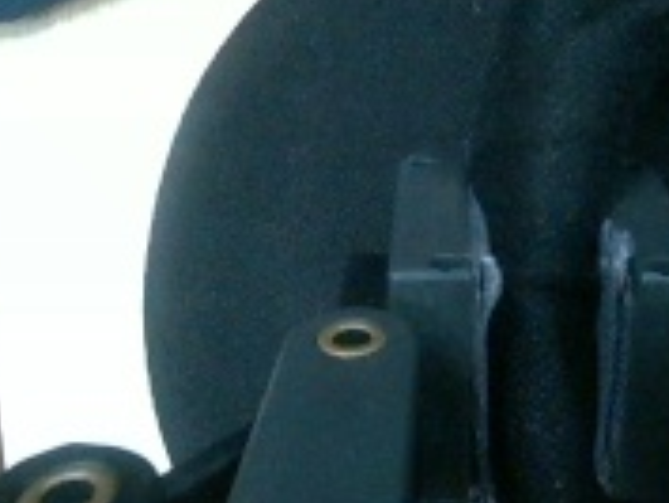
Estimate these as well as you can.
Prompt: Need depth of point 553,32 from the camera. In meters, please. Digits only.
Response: 0.089

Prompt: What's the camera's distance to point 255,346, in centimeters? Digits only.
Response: 15.4

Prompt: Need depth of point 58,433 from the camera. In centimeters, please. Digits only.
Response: 39.0

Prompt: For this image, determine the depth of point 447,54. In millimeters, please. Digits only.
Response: 164

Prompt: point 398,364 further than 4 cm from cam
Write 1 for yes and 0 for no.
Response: 1

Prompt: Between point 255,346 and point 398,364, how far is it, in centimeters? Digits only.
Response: 8.4

